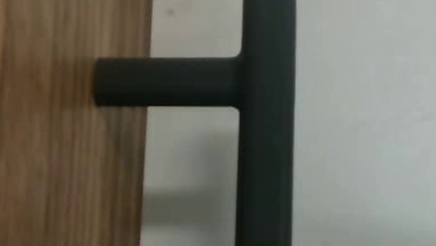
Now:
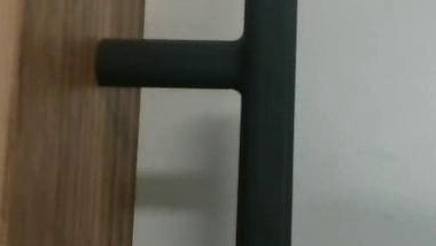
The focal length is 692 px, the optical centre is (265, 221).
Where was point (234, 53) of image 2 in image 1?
moved
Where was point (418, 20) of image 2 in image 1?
out of view
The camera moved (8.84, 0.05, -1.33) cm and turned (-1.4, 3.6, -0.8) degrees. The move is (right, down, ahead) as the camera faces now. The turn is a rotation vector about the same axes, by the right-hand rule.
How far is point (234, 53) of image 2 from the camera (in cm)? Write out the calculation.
In image 1: it moved, so can't triangulate
Depth ≈ 17.8 cm
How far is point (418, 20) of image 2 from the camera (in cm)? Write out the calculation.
In image 1: out of view, so can't triangulate
Depth ≈ 27.1 cm
